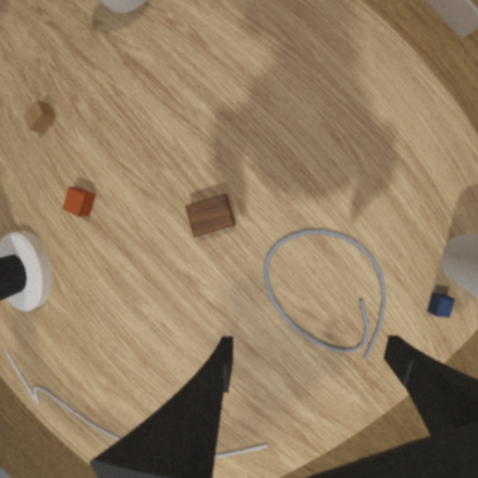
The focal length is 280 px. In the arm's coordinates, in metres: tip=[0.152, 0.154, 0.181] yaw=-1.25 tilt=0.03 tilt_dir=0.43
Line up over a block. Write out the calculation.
Block: pixel (211, 215)
Spot straight below the gripper: (289, 284)
Error right in the image: about -0.065 m
Error up in the image: about 0.059 m
Image right, in the arm's axes = (cos(yaw), sin(yaw)) = (cos(-1.25), sin(-1.25)) = (0.315, -0.949)
Image up, in the arm's axes = (-sin(yaw), cos(yaw)) = (0.949, 0.315)
Move = error right * image right + error up * image up = -0.065 * (0.315, -0.949) + 0.059 * (0.949, 0.315) = (0.036, 0.080) m
New position = tip + move = (0.152, 0.154) + (0.036, 0.080) = (0.188, 0.234) m
Distance to move = sqrt(0.036^2 + 0.080^2) = 0.088 m
Lined up to begin with (within 0.02 m)? 0.088 >= 0.02, so no
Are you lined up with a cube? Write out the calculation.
Cube: pixel (440, 304)
Spot straight below the gripper: (289, 284)
Error right in the image: about 0.150 m
Error up in the image: about -0.015 m
Image right, in the arm's axes = (cos(yaw), sin(yaw)) = (cos(-1.25), sin(-1.25)) = (0.315, -0.949)
Image up, in the arm's axes = (-sin(yaw), cos(yaw)) = (0.949, 0.315)
Move = error right * image right + error up * image up = 0.150 * (0.315, -0.949) + (-0.015) * (0.949, 0.315) = (0.033, -0.147) m
New position = tip + move = (0.152, 0.154) + (0.033, -0.147) = (0.185, 0.007) m
Distance to move = sqrt(0.033^2 + (-0.147)^2) = 0.151 m
Lined up (within 0.02 m)? 0.151 >= 0.02, so no
